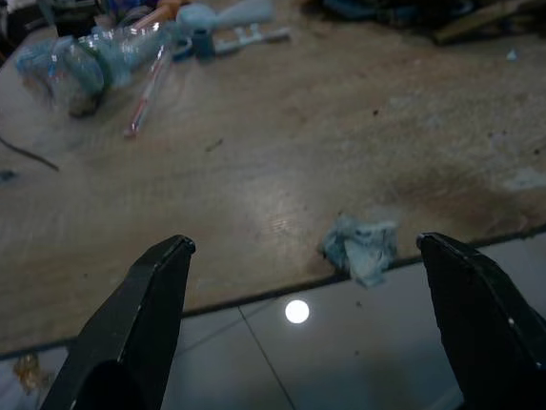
<question>The straw at (145, 101) and the wad at (361, 247): distance? Reply in plain English.</question>
<answer>Somewhere around 33.1 centimeters.</answer>
<question>Estimate how far the spot at pixel (162, 65) lies from the spot at pixel (511, 71) in the physical scene. Reply in plain English.</question>
<answer>~41.0 centimeters</answer>
<question>How far is the wad at (361, 247) from where the picture was taken? Reply in plain English.</question>
<answer>About 23.2 centimeters from the camera.</answer>
<question>Compute the depth of the spot at pixel (511, 71) in camera coordinates. Reply in plain English.</question>
<answer>I'd say 35.7 centimeters.</answer>
